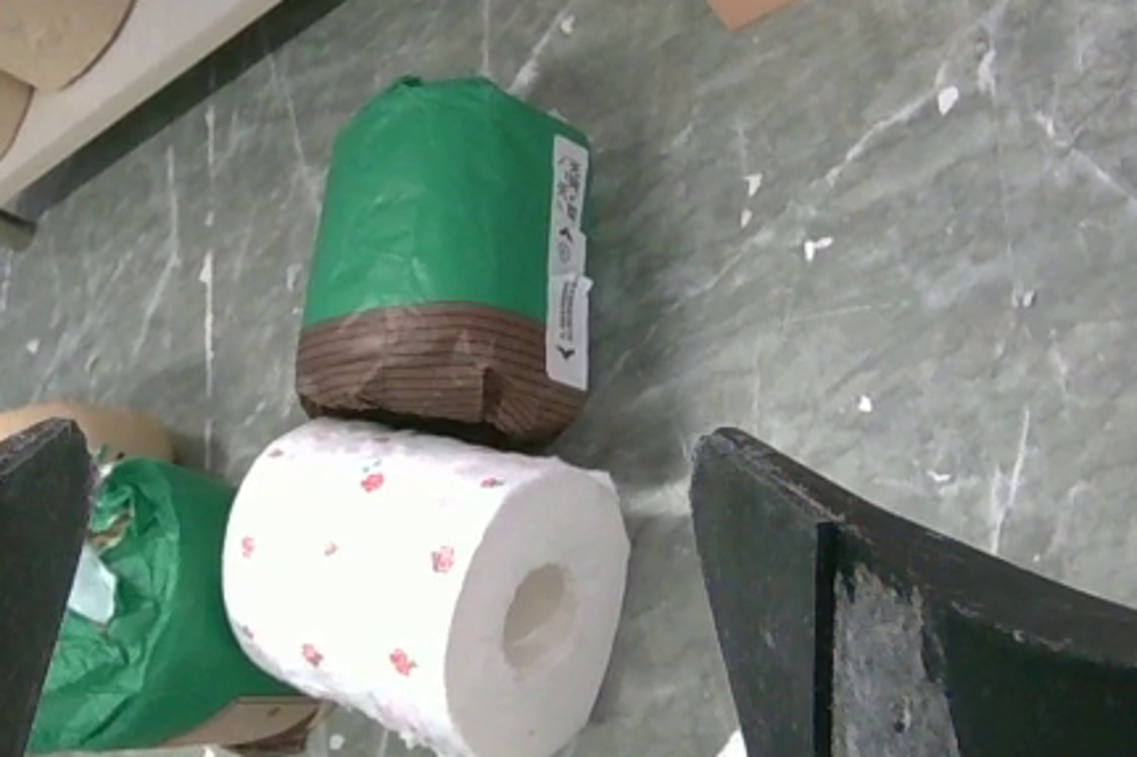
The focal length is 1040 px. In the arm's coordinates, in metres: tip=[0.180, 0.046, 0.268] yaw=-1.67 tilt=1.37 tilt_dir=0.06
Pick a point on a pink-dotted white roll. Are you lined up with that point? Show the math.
Pink-dotted white roll: at (423, 594)
Spot straight below the gripper: (905, 641)
Error right in the image ≈ -0.117 m
Error up in the image ≈ 0.012 m
Image right, in the arm's axes = (cos(yaw), sin(yaw)) = (cos(-1.67), sin(-1.67)) = (-0.099, -0.995)
Image up, in the arm's axes = (-sin(yaw), cos(yaw)) = (0.995, -0.099)
Move = error right × image right + error up × image up = -0.117 × (-0.099, -0.995) + 0.012 × (0.995, -0.099) = (0.024, 0.115) m
Target = tip + move = (0.180, 0.046) + (0.024, 0.115) = (0.204, 0.161) m
Distance to move = √(0.024² + 0.115²) = 0.117 m
Lined up (within 0.02 m)? 0.117 ≥ 0.02, so no
